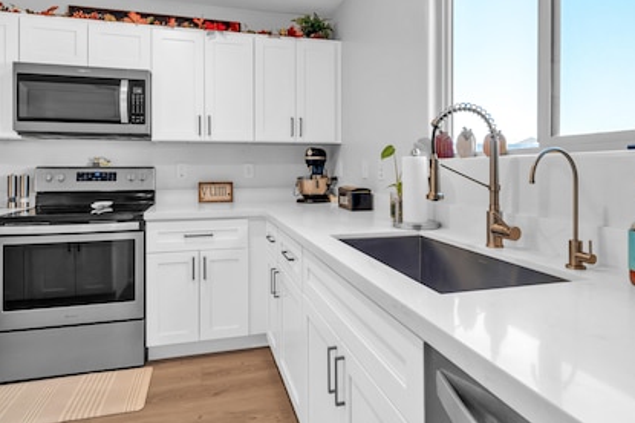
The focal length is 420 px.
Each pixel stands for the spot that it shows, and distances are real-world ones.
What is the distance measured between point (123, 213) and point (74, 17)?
1.36 meters

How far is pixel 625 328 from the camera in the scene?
27.9 inches

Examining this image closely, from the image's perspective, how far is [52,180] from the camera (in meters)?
2.83

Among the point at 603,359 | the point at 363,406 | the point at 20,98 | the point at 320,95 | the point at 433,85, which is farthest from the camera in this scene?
the point at 320,95

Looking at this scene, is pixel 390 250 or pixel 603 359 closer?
pixel 603 359

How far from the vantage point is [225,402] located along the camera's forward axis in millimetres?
2196

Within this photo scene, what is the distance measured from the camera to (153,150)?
309 centimetres

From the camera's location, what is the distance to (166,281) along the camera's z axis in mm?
2579

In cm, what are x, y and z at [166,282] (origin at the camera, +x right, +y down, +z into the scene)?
(-92, 42, 258)

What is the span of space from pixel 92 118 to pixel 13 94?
47cm

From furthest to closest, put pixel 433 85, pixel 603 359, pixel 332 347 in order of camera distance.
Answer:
pixel 433 85 → pixel 332 347 → pixel 603 359

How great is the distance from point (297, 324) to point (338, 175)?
1.65m

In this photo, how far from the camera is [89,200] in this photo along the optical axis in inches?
114

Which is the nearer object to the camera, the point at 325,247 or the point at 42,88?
the point at 325,247

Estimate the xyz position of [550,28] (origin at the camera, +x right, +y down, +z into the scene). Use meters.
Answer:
(0.81, -0.64, 1.40)

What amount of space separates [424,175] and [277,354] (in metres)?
1.30

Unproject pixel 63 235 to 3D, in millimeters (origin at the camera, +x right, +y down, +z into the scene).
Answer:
(-1430, 123, 2367)

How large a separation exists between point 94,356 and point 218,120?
1.65m

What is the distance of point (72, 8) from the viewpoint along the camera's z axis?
9.19 feet

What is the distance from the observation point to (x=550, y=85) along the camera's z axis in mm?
1434

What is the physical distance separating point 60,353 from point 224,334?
2.97ft

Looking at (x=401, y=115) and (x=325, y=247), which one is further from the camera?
(x=401, y=115)

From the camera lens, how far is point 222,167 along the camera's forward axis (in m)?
3.27
